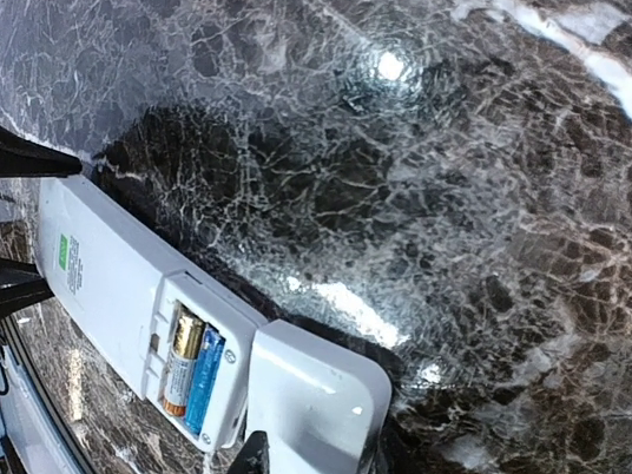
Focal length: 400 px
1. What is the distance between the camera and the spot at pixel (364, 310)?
93 mm.
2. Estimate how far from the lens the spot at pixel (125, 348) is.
127 mm.
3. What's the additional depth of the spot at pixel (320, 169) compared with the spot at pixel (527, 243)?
25 mm.
